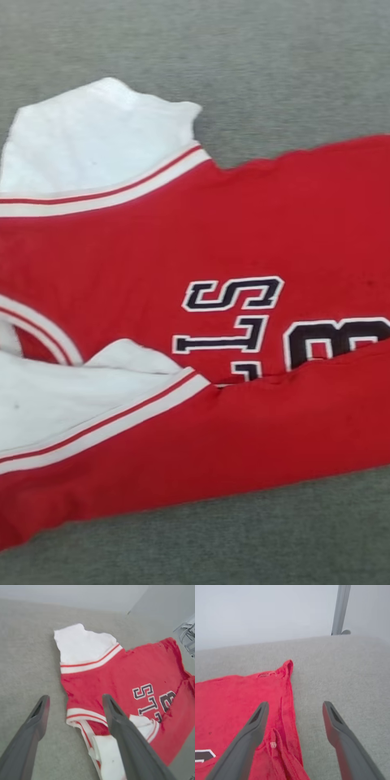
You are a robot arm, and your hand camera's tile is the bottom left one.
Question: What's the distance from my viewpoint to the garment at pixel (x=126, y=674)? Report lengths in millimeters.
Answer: 298 millimeters

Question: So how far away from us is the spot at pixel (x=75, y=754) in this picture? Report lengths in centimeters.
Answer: 19 centimeters

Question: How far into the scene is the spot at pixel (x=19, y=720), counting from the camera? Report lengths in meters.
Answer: 0.17 meters

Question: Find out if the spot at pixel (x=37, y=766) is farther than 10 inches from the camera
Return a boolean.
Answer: False

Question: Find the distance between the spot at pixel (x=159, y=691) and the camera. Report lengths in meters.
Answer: 0.34 meters

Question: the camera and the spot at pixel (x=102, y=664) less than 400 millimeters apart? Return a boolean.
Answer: True

